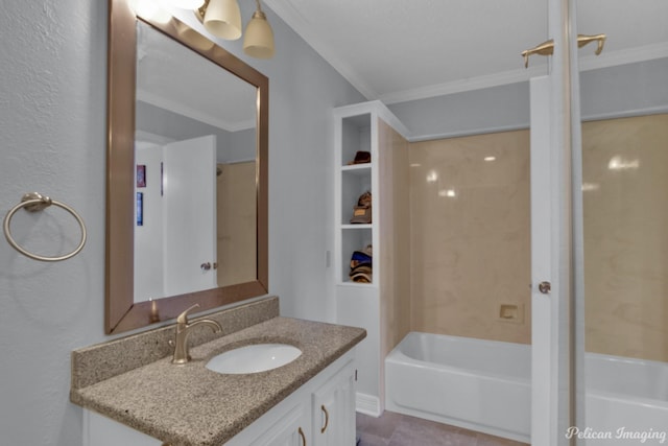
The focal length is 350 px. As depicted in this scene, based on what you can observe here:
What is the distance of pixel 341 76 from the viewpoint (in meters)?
2.55

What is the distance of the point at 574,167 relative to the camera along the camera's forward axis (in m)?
0.75

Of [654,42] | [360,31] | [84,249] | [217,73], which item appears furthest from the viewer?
[360,31]

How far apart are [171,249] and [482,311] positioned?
96.4 inches

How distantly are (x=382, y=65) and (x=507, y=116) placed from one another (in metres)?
1.07

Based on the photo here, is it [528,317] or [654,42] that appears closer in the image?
[654,42]

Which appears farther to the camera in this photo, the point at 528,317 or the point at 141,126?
the point at 528,317

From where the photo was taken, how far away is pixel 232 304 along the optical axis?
1.52 m

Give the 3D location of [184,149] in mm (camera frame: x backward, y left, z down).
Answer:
(-1350, 578, -282)

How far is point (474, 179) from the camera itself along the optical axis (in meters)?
2.87

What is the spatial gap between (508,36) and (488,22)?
0.22 metres

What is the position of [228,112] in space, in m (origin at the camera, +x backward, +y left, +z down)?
(-1.54, 0.47, -0.49)

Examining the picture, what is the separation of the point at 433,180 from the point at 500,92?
2.75 ft

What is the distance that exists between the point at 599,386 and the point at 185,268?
1291mm

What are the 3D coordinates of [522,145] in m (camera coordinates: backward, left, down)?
(-2.72, -1.46, -0.60)

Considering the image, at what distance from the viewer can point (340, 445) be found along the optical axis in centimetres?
132

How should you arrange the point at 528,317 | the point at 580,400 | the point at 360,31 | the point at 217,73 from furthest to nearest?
the point at 528,317 > the point at 360,31 > the point at 217,73 > the point at 580,400

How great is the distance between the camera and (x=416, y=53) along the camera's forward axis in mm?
2377

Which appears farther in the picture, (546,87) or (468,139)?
(468,139)

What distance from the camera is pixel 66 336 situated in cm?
97

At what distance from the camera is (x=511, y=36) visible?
7.07ft

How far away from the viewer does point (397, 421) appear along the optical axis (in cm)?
226

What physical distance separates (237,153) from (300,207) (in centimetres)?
56
